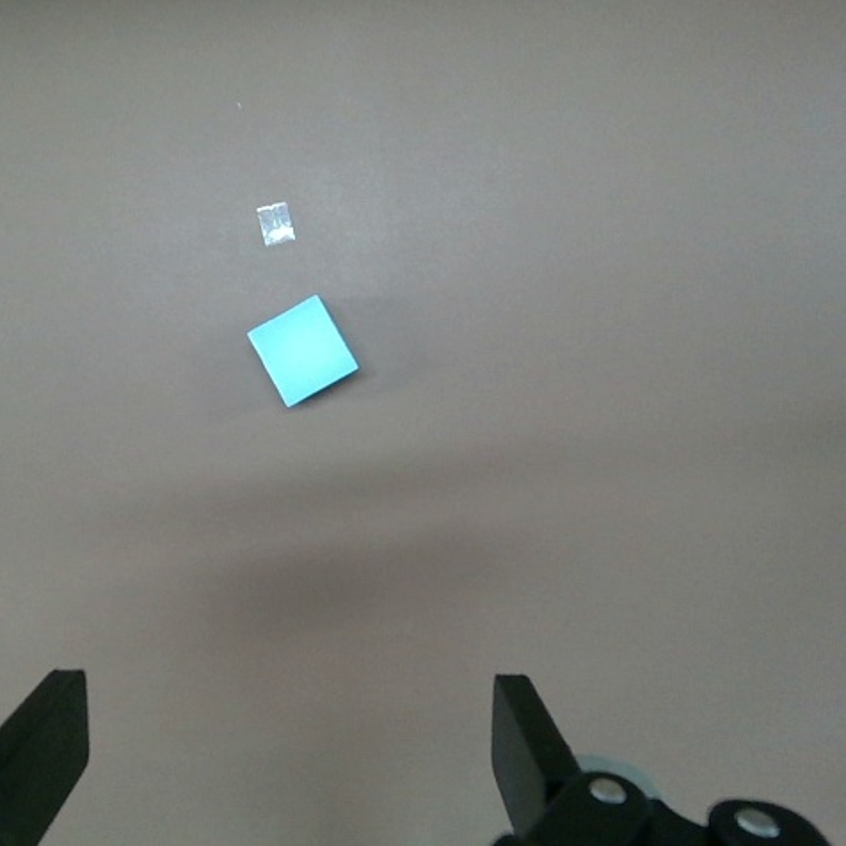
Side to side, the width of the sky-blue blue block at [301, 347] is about 61 mm.
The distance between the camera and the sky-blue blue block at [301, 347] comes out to 519 mm.
